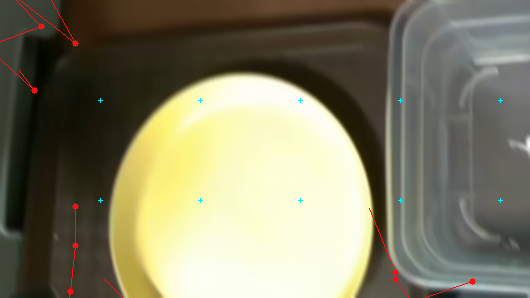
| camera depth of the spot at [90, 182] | 47.2 centimetres |
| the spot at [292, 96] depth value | 38.9 centimetres |
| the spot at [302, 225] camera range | 39.2 centimetres |
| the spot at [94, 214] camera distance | 46.7 centimetres |
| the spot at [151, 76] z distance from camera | 45.8 centimetres |
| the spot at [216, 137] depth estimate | 42.6 centimetres |
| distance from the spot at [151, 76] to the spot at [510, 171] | 26.2 centimetres |
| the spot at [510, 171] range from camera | 33.6 centimetres |
